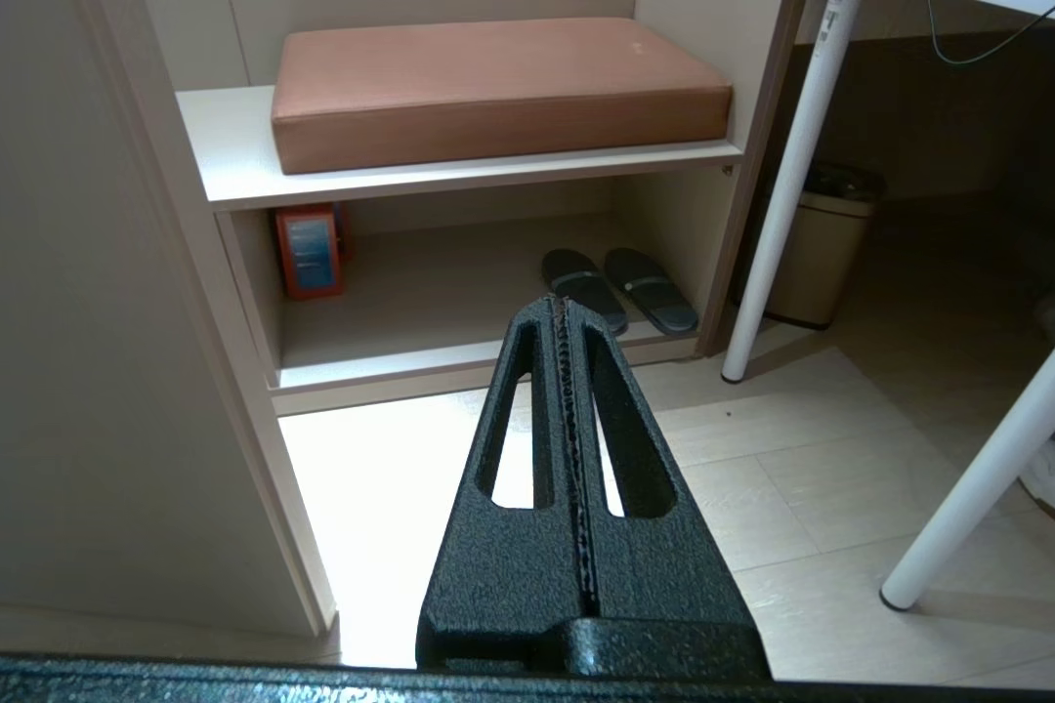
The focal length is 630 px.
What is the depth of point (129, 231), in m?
0.448
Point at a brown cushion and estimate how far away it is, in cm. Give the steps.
Position in the image: (416, 94)
Edge pixels: (272, 104), (716, 71)
Span in the image = sqrt((716 - 272)^2 + (104 - 71)^2) = 445 px
True span: about 69.6 cm
Depth = focal length * true span / span in the image = 630 * 69.6 / 445 = 98.5 cm
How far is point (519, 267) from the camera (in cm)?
140.2
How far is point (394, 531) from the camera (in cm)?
96.5
